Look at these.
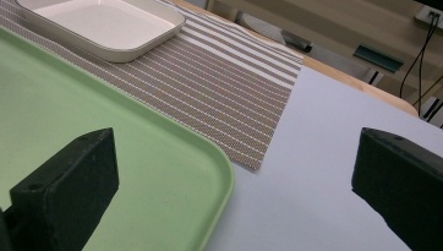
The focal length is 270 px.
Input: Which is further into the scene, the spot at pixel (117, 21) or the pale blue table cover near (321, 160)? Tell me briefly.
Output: The spot at pixel (117, 21), by depth.
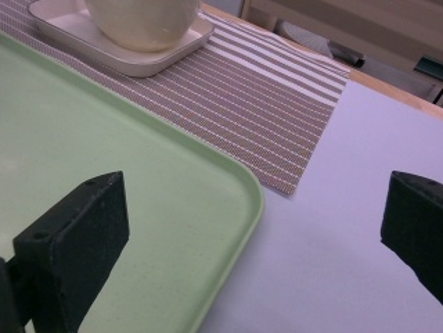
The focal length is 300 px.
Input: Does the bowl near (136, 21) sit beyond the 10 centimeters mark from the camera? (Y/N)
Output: Y
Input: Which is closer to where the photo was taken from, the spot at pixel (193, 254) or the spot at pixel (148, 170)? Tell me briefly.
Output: Should be the spot at pixel (193, 254).
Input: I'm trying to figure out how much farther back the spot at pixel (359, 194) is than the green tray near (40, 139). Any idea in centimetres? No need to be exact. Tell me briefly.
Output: It's 3 centimeters farther away.
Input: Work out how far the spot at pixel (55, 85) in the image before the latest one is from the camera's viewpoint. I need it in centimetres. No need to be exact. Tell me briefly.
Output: The depth is 22 centimeters.
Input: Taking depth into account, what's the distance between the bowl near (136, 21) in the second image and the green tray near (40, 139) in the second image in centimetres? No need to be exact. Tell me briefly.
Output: Close to 13 centimeters.
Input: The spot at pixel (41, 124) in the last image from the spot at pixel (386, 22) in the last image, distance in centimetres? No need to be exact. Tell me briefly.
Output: That's roughly 134 centimeters.
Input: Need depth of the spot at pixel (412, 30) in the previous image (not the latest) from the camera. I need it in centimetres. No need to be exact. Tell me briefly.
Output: Depth: 114 centimeters.
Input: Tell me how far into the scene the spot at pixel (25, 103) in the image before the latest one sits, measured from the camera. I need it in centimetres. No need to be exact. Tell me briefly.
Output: The depth is 19 centimeters.
